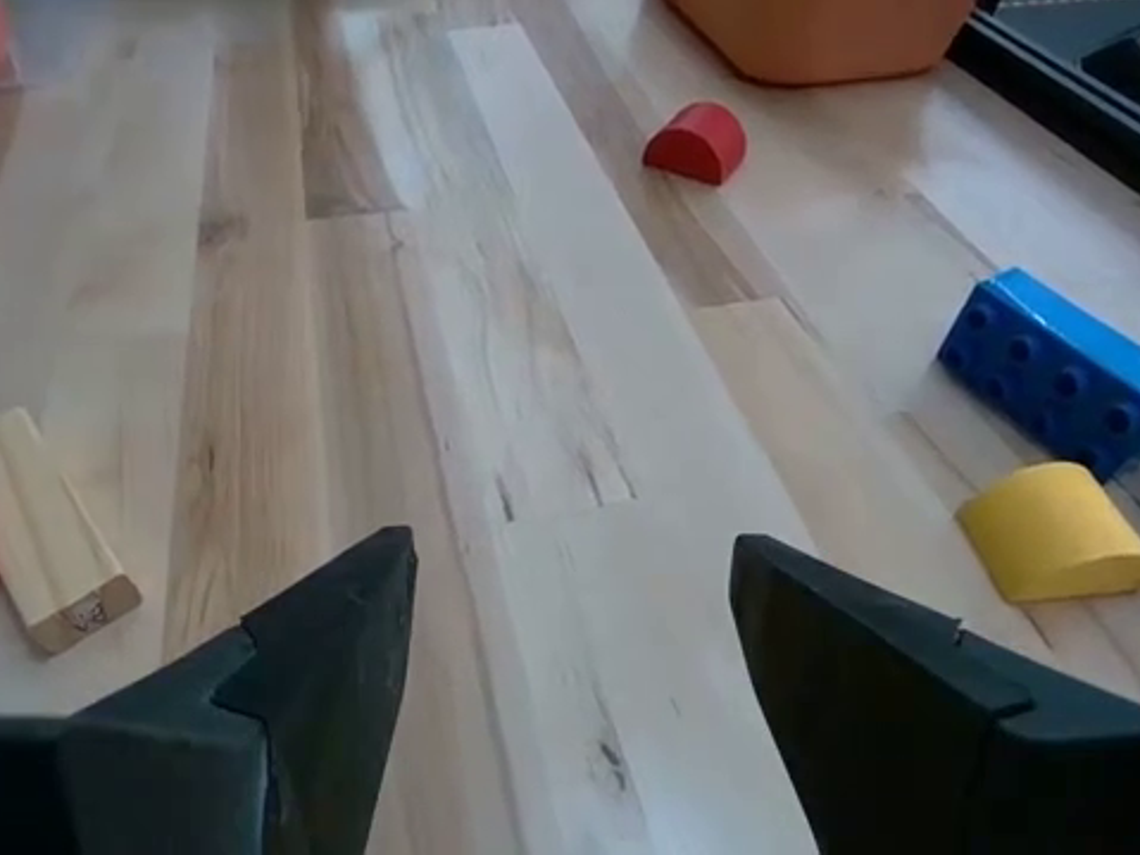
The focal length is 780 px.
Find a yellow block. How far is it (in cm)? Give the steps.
Position in the image: (1057, 546)
Edges: (1015, 471), (1089, 594)
Size in the image = sqrt((1089 - 1015)^2 + (594 - 471)^2) = 144 px
Real size: about 3.5 cm
Depth = focal length * real size / size in the image = 780 * 3.5 / 144 = 19.0 cm
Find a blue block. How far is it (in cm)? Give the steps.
Position in the image: (1095, 398)
Edges: (1031, 438), (1102, 325)
Size in the image = sqrt((1102 - 1031)^2 + (438 - 325)^2) = 133 px
Real size: about 3.8 cm
Depth = focal length * real size / size in the image = 780 * 3.8 / 133 = 22.3 cm
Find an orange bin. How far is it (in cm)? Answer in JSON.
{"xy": [793, 41], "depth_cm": 37.8}
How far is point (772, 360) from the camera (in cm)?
26.3
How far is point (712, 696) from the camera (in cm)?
18.5
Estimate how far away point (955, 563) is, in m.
0.21
